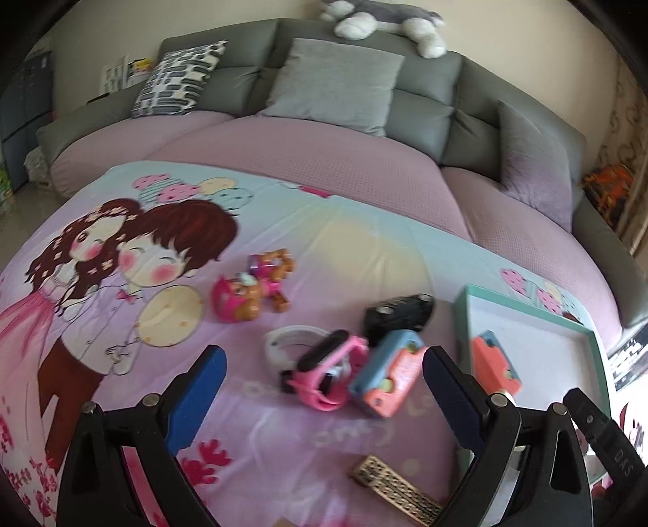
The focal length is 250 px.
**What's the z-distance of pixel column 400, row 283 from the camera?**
Roughly 9.8 in.

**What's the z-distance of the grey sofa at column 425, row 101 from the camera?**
Roughly 27.1 in.

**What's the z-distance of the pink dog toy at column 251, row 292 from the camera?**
Roughly 7.1 in.

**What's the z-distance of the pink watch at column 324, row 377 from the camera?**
Roughly 5.9 in.

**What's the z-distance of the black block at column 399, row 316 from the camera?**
Roughly 7.5 in.

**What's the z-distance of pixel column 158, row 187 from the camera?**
Roughly 11.7 in.

